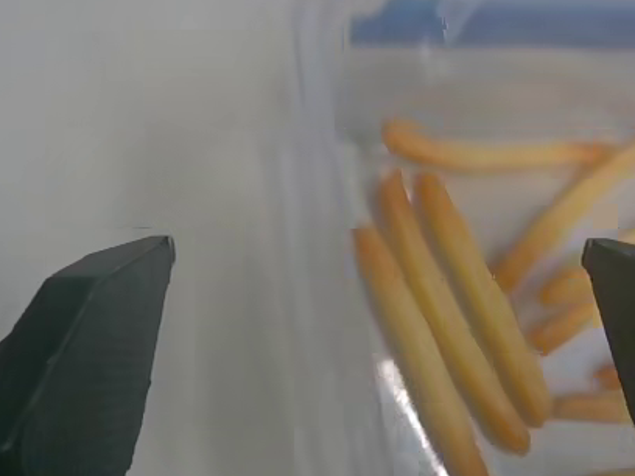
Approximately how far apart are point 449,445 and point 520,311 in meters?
0.044

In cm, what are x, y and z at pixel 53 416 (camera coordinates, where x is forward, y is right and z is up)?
(6.3, -2.6, -1.8)

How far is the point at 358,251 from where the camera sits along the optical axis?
164 millimetres

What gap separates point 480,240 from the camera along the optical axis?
178 millimetres

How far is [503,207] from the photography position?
183 millimetres

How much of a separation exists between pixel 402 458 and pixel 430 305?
39 mm

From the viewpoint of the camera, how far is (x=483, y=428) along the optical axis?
0.532 ft

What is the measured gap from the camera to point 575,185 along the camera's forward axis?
0.188 meters

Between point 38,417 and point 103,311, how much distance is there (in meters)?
0.016

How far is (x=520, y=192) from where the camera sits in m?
0.185

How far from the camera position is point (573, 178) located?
0.190 metres

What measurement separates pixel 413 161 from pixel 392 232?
26 millimetres

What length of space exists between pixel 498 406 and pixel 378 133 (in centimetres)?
8.4

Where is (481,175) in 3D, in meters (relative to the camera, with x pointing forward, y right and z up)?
(0.184, 0.050, 0.019)

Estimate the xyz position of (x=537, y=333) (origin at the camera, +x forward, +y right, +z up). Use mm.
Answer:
(172, 62, -27)

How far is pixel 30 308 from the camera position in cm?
7.1

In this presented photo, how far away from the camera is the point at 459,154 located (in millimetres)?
183
